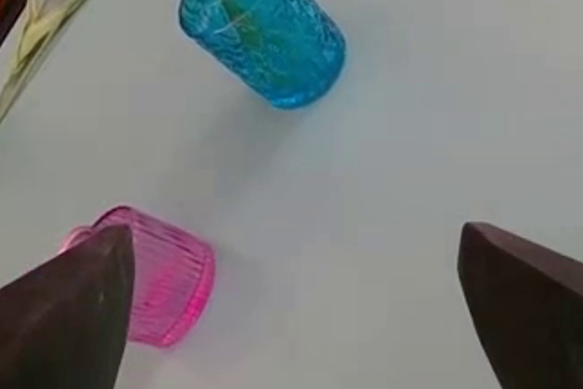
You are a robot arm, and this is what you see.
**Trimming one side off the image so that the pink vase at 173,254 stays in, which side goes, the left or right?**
right

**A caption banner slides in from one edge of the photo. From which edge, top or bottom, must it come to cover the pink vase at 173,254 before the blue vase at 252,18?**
bottom

